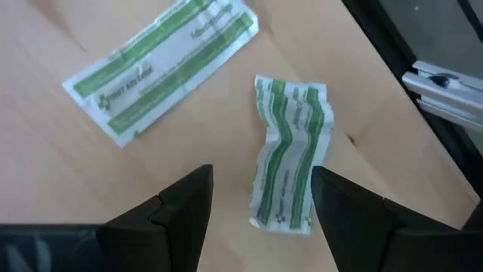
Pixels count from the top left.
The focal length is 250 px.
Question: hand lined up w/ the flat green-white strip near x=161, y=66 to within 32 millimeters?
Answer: Nope

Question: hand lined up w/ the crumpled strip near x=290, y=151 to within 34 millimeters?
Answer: Yep

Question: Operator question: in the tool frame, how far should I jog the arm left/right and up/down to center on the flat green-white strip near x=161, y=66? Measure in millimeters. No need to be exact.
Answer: left by 47; up by 48

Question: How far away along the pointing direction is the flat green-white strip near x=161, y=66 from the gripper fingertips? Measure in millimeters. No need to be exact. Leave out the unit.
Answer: 17

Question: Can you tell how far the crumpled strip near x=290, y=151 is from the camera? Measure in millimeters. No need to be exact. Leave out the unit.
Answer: 123

